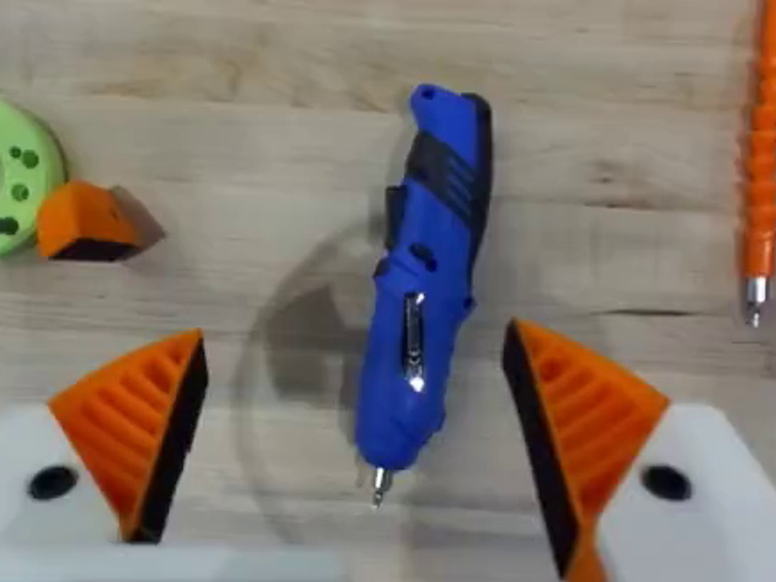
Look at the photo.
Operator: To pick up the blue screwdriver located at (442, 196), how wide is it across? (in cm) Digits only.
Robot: 5.3
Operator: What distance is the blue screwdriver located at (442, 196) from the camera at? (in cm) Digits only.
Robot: 33.8
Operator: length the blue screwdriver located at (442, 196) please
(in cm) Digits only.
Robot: 20.1
